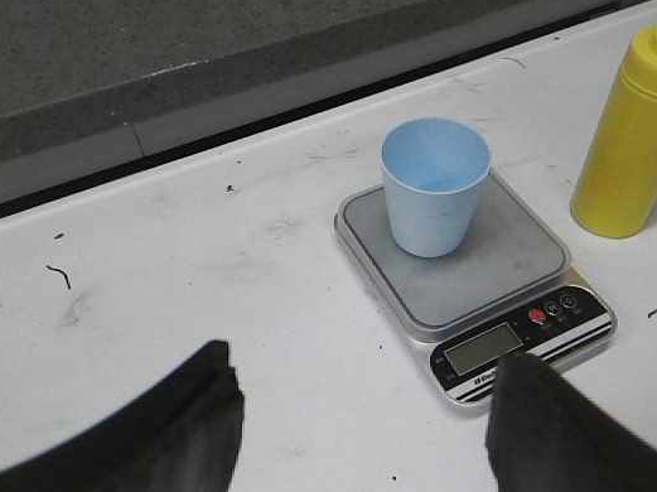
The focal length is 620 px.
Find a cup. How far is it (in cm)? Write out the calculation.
Position in the image: (435, 159)
Edge pixels: (436, 117), (436, 256)
Apparent size = 256 - 117 = 139 px
Physical size ≈ 10.0 cm
Distance from the camera = focal length × physical size / apparent size = 620 × 10.0 / 139 = 44.6 cm
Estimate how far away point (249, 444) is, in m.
0.411
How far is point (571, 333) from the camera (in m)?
0.442
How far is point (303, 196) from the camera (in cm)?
55.8
